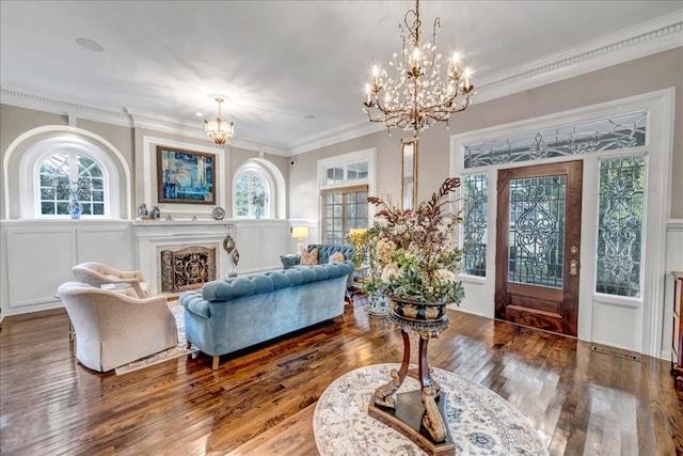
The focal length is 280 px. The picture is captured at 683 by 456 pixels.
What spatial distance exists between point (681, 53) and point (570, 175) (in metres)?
1.38

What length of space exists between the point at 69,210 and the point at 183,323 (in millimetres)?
2985

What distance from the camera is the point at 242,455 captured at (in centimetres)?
174

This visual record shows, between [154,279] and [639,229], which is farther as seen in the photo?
[154,279]

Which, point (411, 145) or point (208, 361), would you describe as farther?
point (411, 145)

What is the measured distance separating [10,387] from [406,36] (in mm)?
4925

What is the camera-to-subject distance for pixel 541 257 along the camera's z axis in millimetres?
3682

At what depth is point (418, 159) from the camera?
4832 mm

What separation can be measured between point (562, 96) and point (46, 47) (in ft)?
19.7

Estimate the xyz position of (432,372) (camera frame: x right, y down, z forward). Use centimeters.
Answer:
(87, 137, 270)

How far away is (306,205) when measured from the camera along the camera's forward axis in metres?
7.23

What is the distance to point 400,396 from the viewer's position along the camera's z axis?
224 centimetres

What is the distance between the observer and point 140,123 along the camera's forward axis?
5242mm

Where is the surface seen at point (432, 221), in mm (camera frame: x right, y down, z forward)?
(587, -41, 1826)

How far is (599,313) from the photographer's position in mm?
3281

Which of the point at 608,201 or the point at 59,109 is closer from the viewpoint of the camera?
the point at 608,201

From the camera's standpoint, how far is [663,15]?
8.86ft

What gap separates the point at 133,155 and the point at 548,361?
6.96 m

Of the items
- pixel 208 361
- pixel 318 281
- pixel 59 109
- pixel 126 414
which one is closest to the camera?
pixel 126 414

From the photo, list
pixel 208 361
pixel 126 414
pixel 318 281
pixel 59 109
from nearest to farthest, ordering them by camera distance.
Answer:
pixel 126 414 < pixel 208 361 < pixel 318 281 < pixel 59 109

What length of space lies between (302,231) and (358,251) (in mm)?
2665

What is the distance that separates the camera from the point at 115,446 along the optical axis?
1808 mm

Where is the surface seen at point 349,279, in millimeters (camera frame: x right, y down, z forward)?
(150, 961, 5328)
